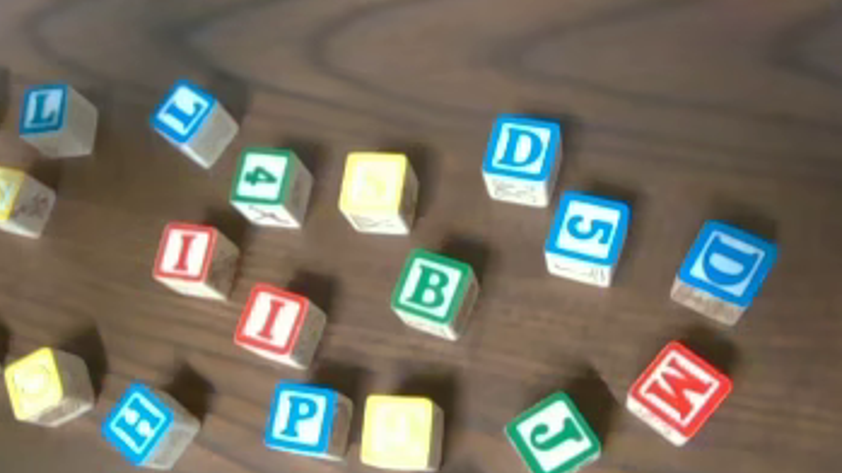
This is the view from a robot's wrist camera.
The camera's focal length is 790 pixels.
(1) How far away does the yellow cube at pixel x=401, y=418 sit from the point where this was shot? A rough figure will do.
Solution: 14 inches.
(2) Determine whether the yellow cube at pixel x=401, y=418 is narrower than 0.7 inches.
Solution: No.
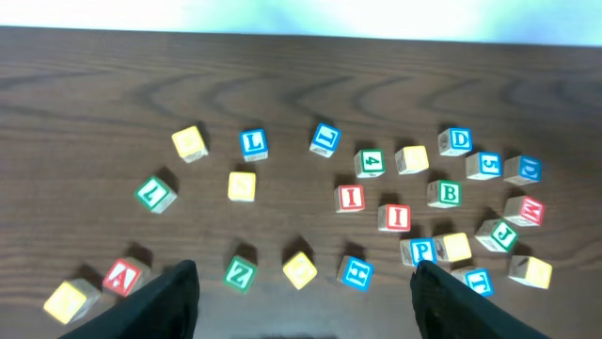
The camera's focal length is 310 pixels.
(3) How far away does the yellow cube at pixel x=299, y=269 sit from the point where this was shot? A rough figure will do.
Solution: 14 inches.
